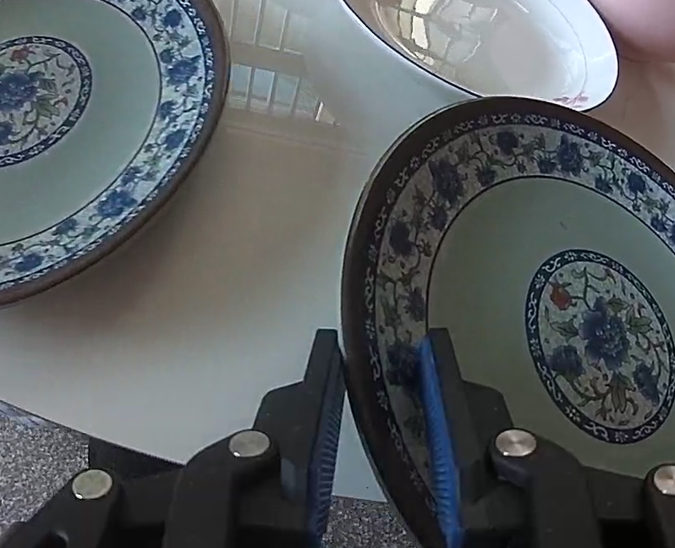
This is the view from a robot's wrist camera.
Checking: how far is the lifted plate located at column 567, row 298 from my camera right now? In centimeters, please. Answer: 16.7 centimeters.
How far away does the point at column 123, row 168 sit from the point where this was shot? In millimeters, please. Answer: 176 millimeters.
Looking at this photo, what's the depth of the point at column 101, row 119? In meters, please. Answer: 0.182 meters.
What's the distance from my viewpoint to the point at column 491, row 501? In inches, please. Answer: 2.8 inches.
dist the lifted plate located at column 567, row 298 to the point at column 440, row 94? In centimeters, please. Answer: 12.0 centimeters.
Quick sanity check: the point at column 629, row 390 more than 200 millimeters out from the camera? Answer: No.
